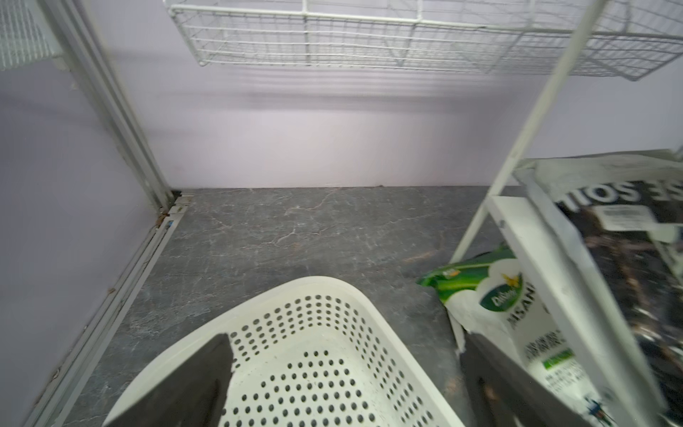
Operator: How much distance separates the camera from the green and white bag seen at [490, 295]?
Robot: 280mm
